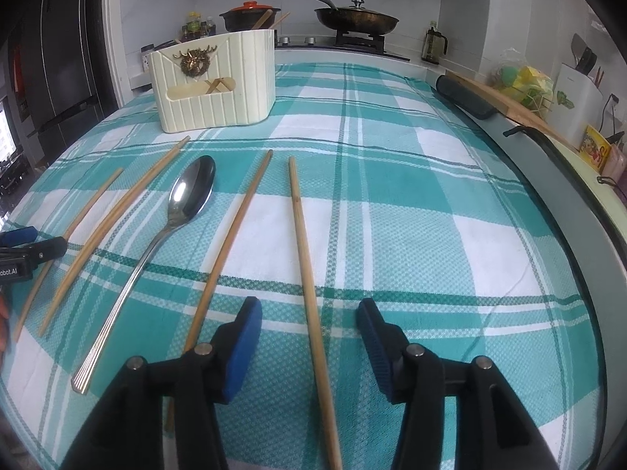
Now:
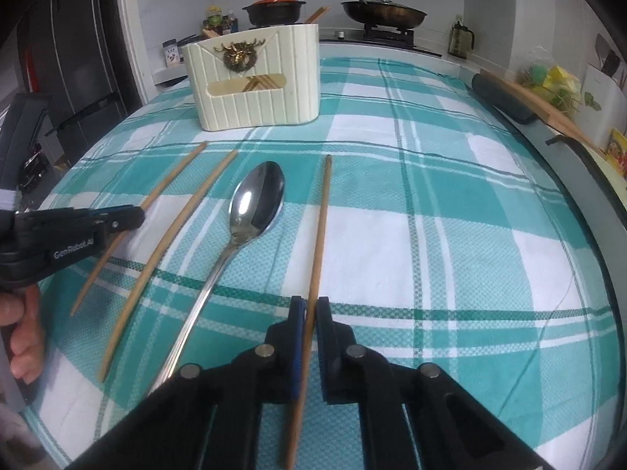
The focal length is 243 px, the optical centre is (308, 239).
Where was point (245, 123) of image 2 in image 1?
[200, 124]
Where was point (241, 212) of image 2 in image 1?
[176, 200]
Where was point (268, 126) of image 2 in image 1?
[220, 127]
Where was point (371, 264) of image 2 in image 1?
[286, 244]
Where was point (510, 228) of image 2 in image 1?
[451, 213]
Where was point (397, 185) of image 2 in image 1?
[328, 174]
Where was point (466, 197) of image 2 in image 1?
[402, 184]
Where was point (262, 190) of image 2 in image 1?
[196, 181]
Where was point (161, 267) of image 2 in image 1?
[109, 249]
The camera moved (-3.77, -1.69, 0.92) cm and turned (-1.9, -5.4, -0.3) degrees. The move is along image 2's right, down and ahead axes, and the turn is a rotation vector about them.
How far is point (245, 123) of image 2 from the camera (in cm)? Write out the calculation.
Same point in image 1: (200, 124)
Lens distortion: too large to triangulate
Estimated depth ≈ 26.3 cm
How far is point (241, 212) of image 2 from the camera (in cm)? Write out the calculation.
Same point in image 1: (176, 200)
Lens distortion: too large to triangulate
Estimated depth ≈ 15.7 cm
